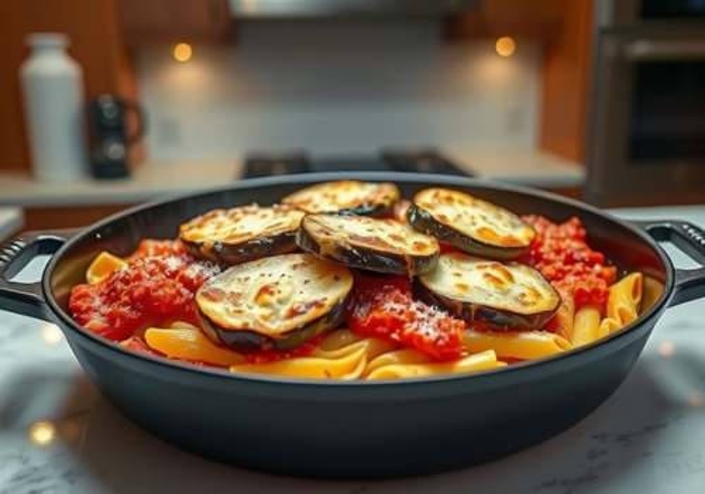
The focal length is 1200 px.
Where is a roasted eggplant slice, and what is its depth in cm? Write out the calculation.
Pixel: (274, 302)
Edges: (200, 316), (351, 287)
Size in the image = sqrt((351 - 200)^2 + (316 - 287)^2) = 154 px
Physical size ≈ 7.1 cm
Distance = focal length * physical size / size in the image = 1200 * 7.1 / 154 = 55.3 cm
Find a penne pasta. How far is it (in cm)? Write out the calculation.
Pixel: (439, 367)
Edges: (367, 376), (502, 362)
Size in the image = sqrt((502 - 367)^2 + (376 - 362)^2) = 136 px
Physical size ≈ 6.3 cm
Distance = focal length * physical size / size in the image = 1200 * 6.3 / 136 = 55.6 cm
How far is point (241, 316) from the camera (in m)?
0.542
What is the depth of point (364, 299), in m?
0.587
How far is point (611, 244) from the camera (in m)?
0.696
